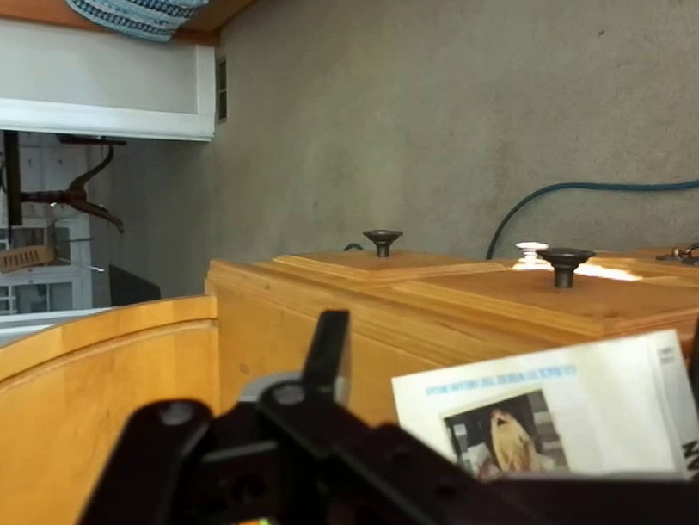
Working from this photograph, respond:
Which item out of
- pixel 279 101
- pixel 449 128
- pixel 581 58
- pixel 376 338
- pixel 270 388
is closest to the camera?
pixel 270 388

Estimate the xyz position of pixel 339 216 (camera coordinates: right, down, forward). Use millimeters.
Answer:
(-30, -144, 1987)

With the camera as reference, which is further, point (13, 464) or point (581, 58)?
point (581, 58)

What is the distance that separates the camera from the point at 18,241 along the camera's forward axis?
6175mm

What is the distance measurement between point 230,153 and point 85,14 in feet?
2.547

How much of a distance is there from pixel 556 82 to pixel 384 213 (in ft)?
2.236

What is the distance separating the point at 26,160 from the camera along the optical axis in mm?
5301

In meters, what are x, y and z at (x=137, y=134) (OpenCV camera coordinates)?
(-0.994, -0.602, 3.067)

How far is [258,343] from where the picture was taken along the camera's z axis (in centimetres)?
42.7

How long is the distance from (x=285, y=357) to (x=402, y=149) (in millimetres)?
1310

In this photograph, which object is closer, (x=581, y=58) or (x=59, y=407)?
(x=59, y=407)

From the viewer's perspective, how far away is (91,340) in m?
0.459

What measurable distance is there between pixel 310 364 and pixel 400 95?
158.5cm

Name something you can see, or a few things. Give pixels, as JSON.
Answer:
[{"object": "book", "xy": [609, 392]}]

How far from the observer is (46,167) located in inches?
212.13

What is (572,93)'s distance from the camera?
1.121 m

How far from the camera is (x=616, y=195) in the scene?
40.93 inches

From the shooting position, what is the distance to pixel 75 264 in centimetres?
662.4
